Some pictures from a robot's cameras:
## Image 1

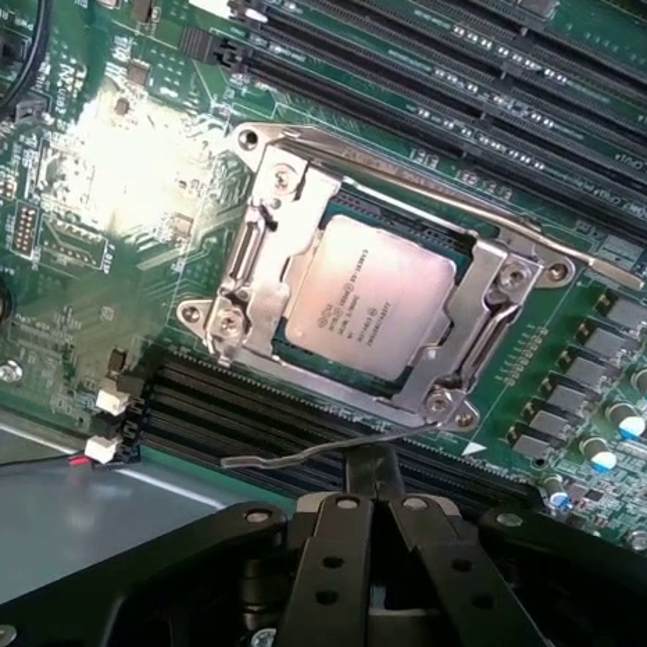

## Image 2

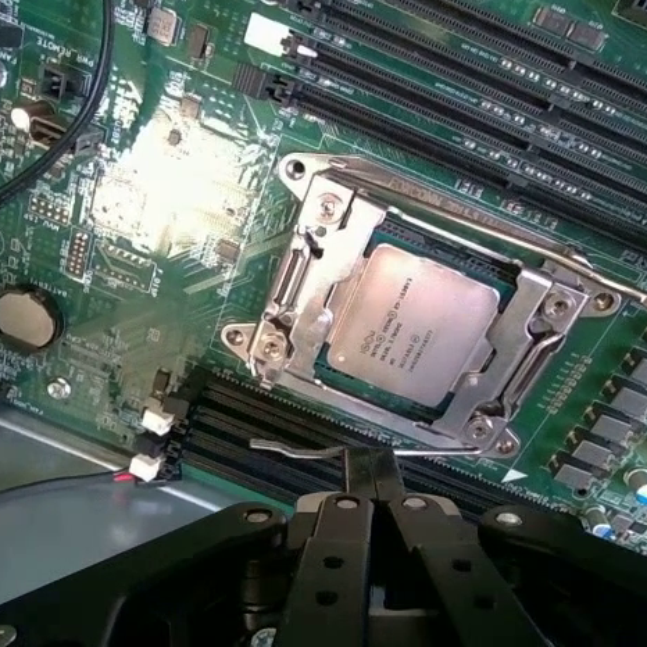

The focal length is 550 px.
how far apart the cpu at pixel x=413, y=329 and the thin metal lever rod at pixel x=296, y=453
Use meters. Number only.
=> 0.060
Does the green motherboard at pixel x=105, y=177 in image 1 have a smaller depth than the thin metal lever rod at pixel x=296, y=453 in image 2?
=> Yes.
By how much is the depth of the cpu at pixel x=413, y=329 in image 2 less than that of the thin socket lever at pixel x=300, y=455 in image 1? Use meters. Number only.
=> 0.028
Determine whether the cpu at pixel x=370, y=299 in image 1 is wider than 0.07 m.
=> No.
